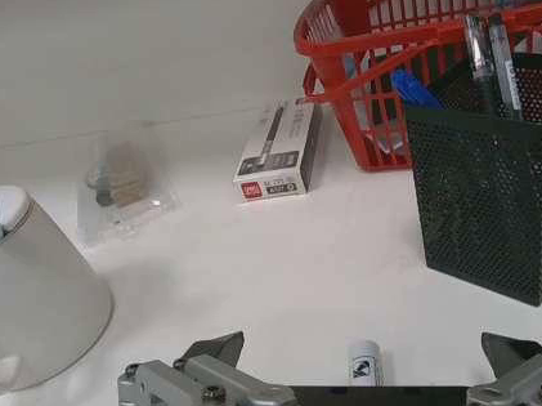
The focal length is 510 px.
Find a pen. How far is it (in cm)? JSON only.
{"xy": [363, 364], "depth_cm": 24.8}
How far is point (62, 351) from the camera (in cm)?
30.2
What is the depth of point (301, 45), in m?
0.340
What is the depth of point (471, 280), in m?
0.290
